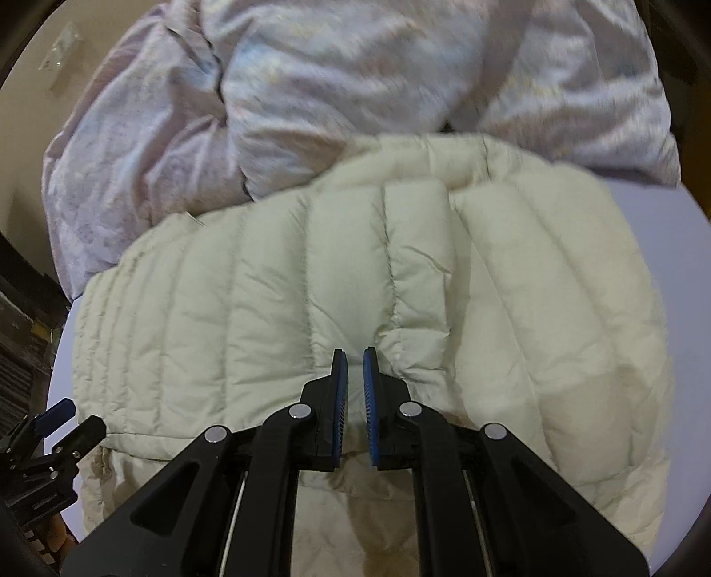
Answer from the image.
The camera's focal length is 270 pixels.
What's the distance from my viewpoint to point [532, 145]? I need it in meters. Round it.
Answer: roughly 0.19 meters
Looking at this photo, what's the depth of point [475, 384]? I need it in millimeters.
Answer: roughly 102 millimeters
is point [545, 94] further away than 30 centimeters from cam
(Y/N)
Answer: N
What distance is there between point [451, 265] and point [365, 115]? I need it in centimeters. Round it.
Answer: roughly 16 centimeters
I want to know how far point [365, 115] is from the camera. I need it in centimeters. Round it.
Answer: roughly 20 centimeters
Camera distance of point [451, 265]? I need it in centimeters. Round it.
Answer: roughly 11 centimeters
